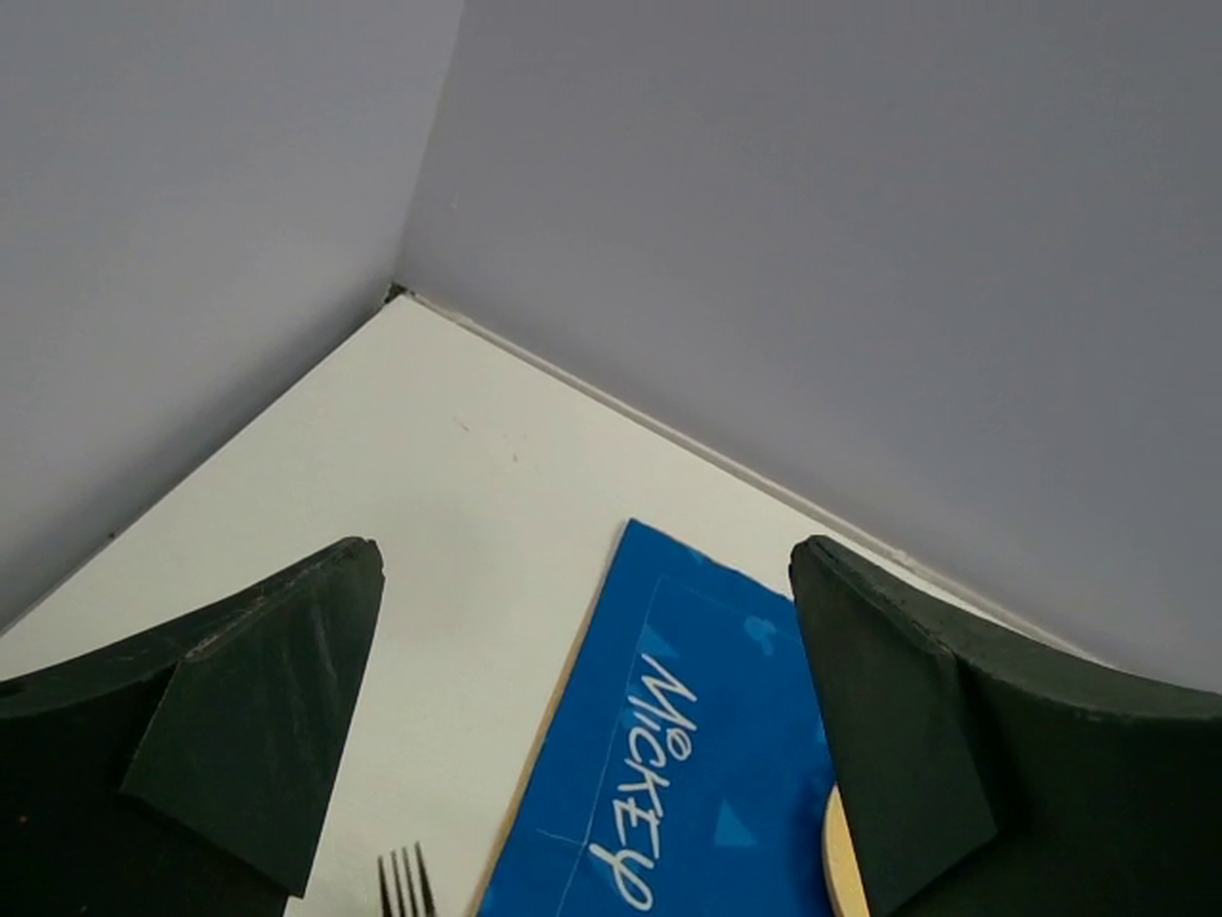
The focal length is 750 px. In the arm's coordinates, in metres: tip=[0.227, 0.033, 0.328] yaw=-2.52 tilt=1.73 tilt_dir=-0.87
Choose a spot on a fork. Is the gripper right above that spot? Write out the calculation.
Fork: at (401, 874)
Where the gripper would land: below the picture
Gap right in the picture ≈ 0.026 m
Gap up in the picture ≈ 0.054 m
Picture right, in the arm's axes = (cos(yaw), sin(yaw)) = (cos(-2.52), sin(-2.52)) = (-0.813, -0.582)
Picture up, in the arm's axes = (-sin(yaw), cos(yaw)) = (0.582, -0.813)
Move = gap right · picture right + gap up · picture up = 0.026 · (-0.813, -0.582) + 0.054 · (0.582, -0.813) = (0.010, -0.059) m
New position = tip + move = (0.227, 0.033) + (0.010, -0.059) = (0.237, -0.026) m
Distance to move = √(0.010² + (-0.059)²) = 0.060 m
Lined up (within 0.02 m)? 0.060 ≥ 0.02, so no
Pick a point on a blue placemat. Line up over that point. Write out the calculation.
Blue placemat: at (680, 782)
Where the gripper would land: below the picture
Gap right in the picture ≈ 0.193 m
Gap up in the picture ≈ 0.135 m
Picture right, in the arm's axes = (cos(yaw), sin(yaw)) = (cos(-2.52), sin(-2.52)) = (-0.813, -0.582)
Picture up, in the arm's axes = (-sin(yaw), cos(yaw)) = (0.582, -0.813)
Move = gap right · picture right + gap up · picture up = 0.193 · (-0.813, -0.582) + 0.135 · (0.582, -0.813) = (-0.078, -0.222) m
New position = tip + move = (0.227, 0.033) + (-0.078, -0.222) = (0.149, -0.189) m
Distance to move = √((-0.078)² + (-0.222)²) = 0.235 m
Lined up to begin with (within 0.02 m)? 0.235 ≥ 0.02, so no
